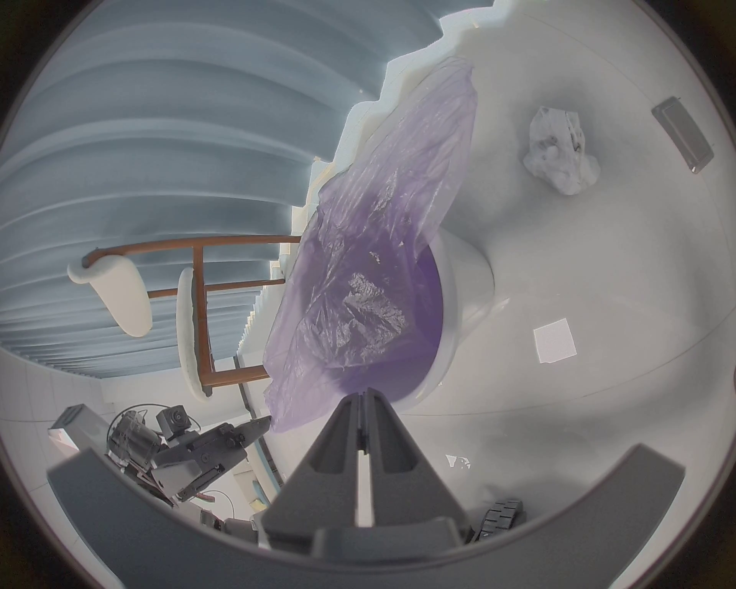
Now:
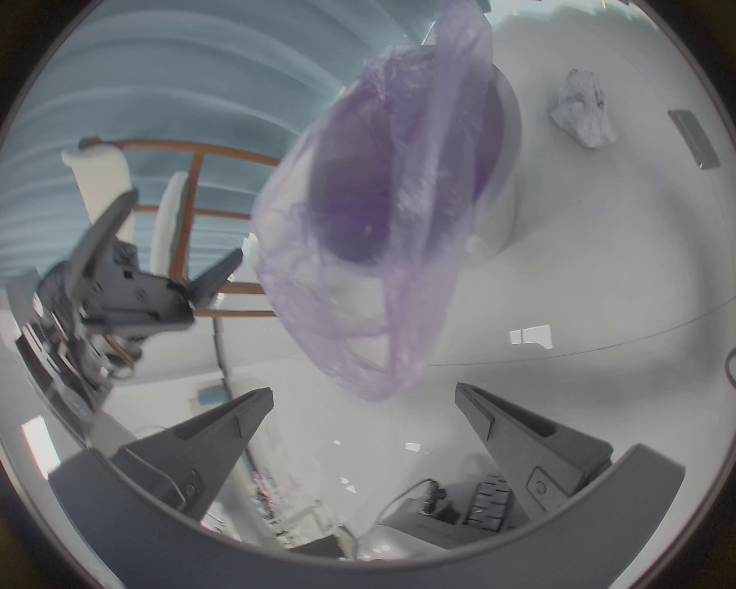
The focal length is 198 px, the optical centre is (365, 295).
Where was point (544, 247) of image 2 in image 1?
[523, 313]
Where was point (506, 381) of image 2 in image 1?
[501, 428]
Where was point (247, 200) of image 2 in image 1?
[252, 268]
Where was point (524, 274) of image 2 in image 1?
[507, 339]
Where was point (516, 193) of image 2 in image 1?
[492, 262]
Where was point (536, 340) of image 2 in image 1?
[522, 395]
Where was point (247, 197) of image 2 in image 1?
[251, 264]
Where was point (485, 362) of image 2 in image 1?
[480, 414]
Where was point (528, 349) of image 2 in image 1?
[516, 403]
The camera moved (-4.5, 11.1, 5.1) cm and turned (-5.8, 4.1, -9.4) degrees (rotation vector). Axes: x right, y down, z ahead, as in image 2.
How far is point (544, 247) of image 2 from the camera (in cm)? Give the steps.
In image 1: (523, 313)
Lens distortion: too large to triangulate
Estimated depth ≈ 23.1 cm
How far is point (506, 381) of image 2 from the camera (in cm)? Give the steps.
In image 1: (501, 428)
Lens distortion: too large to triangulate
Estimated depth ≈ 27.3 cm
